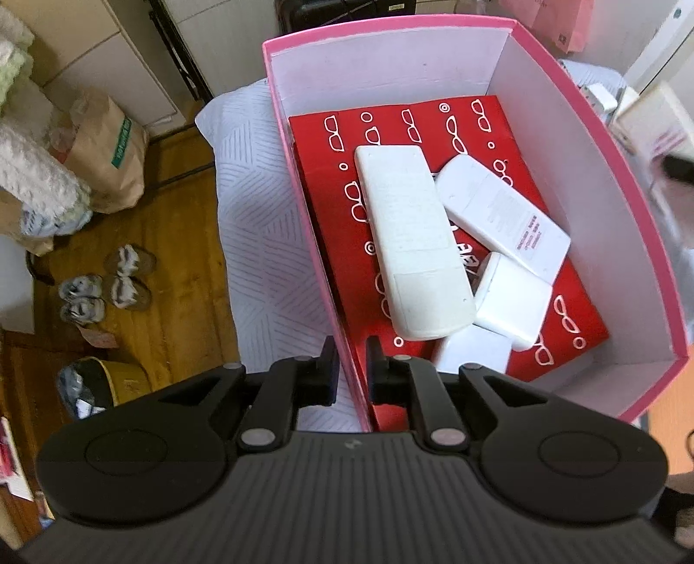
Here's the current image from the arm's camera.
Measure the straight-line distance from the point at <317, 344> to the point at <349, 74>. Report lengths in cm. Roughly 20.7cm.
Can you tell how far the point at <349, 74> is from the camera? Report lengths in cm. About 22.4cm.
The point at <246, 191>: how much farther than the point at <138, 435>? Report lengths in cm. About 21.8cm further away.
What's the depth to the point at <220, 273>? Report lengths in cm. Approximately 97.1cm.
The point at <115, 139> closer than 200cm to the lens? yes
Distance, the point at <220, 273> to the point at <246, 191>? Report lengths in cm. 77.5cm or so.
